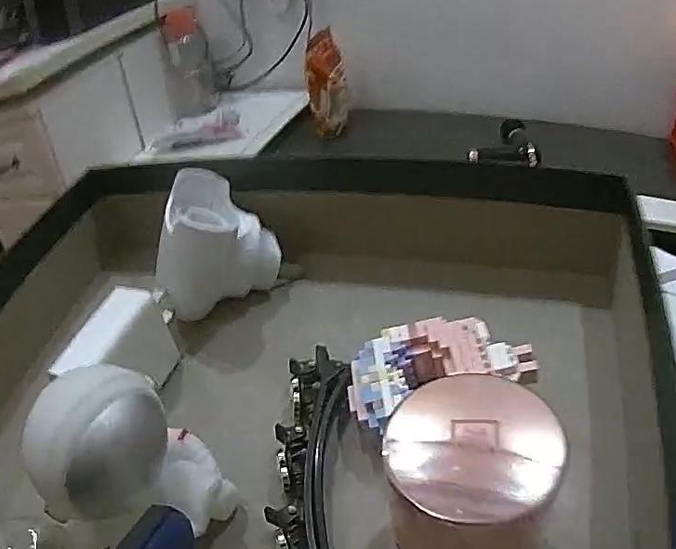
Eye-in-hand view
Out of the point at (290, 516) and the point at (592, 263), which one is the farther away?

the point at (592, 263)

How much larger is the depth of the point at (627, 99) than that of the point at (569, 375)? No need to be exact. Spell it out.

eighty-five centimetres

Does the camera see the point at (321, 499) at a greater distance than the point at (425, 134)?

no

How distant is the point at (290, 516) from the point at (569, 375)? No need to be exact. Spell it out.

twelve centimetres

What's the range from the camera to the point at (307, 71)? No need to be exact. Spell it out.

one hundred ten centimetres

How far are the point at (592, 263) and the point at (321, 499) from each other? No need to be exact. Spell it out.

sixteen centimetres

